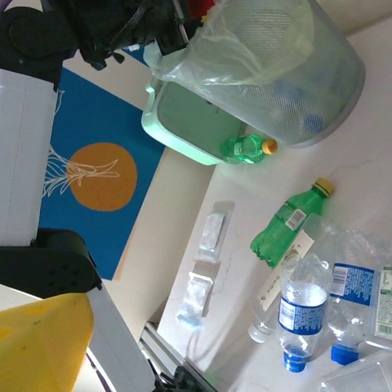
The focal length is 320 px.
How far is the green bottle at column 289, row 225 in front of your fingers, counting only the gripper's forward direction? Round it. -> approx. 34 cm
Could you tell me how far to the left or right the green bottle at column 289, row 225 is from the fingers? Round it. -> right 7 cm
